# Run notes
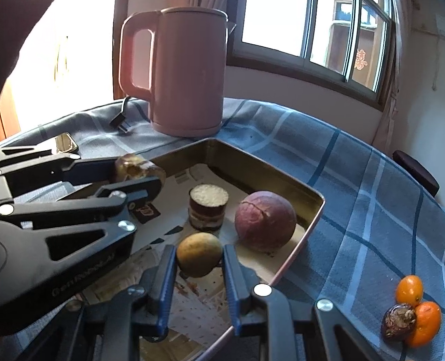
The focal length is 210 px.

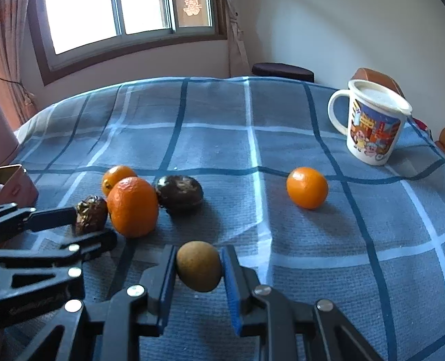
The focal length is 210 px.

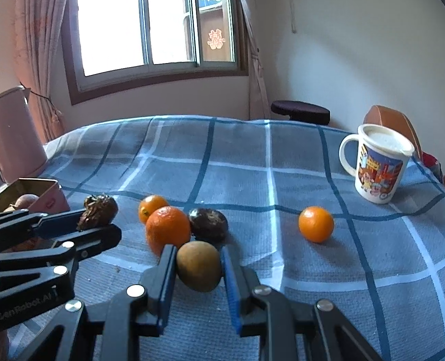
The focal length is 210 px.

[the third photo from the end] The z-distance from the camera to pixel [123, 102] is 38.8 cm.
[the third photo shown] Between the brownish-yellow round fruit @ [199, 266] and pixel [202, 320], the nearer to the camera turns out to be the brownish-yellow round fruit @ [199, 266].
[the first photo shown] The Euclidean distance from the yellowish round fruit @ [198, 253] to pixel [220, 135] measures 30.0 cm.
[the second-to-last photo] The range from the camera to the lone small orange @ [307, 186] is 16.9 cm.
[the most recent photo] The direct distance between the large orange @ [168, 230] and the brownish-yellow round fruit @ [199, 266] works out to 7.7 cm.
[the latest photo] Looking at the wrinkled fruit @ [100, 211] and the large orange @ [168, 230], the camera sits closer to the wrinkled fruit.
